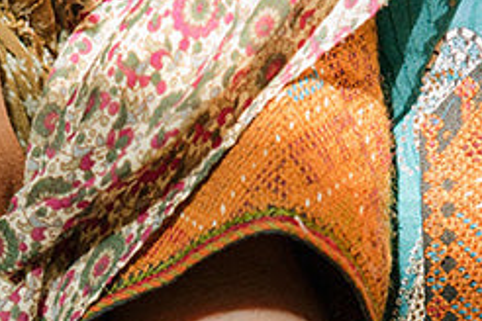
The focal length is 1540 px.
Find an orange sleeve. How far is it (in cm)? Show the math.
Position in the image: (298, 196)
Opposite edges: (98, 314), (381, 87)
Span in the image = √((381 - 98)² + (314 - 87)²) = 363 px
True span ≈ 11.3 cm
Depth = focal length · true span / span in the image = 1540 · 11.3 / 363 = 47.9 cm
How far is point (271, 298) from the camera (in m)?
0.485
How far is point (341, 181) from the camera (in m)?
0.476
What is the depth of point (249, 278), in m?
0.490
